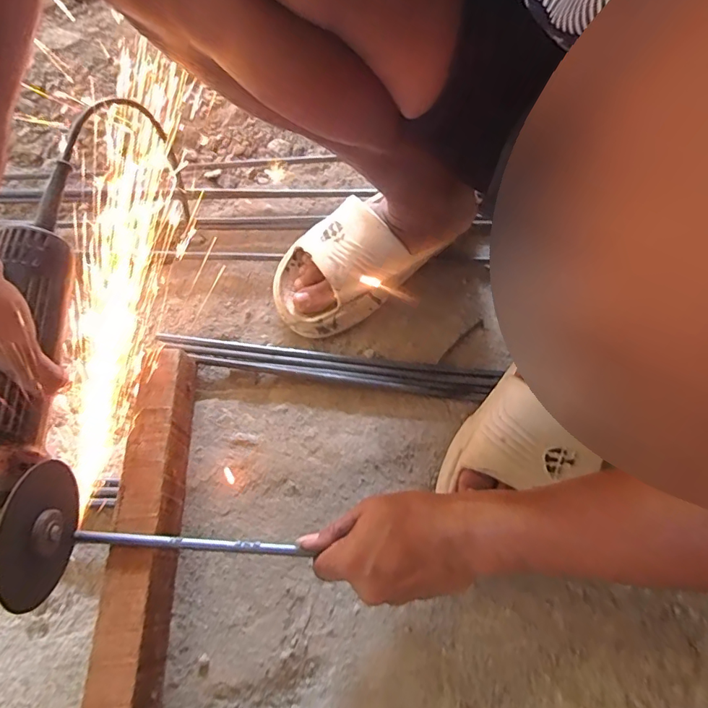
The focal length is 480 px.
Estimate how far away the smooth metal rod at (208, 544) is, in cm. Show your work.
Opposite edges: (73, 536), (309, 551)
True span ~ 18.4 cm
Span in the image = sqrt((309 - 73)**2 + (551 - 536)**2) = 236 px
Depth = focal length * true span / span in the image = 480 * 18.4 / 236 = 37.4 cm
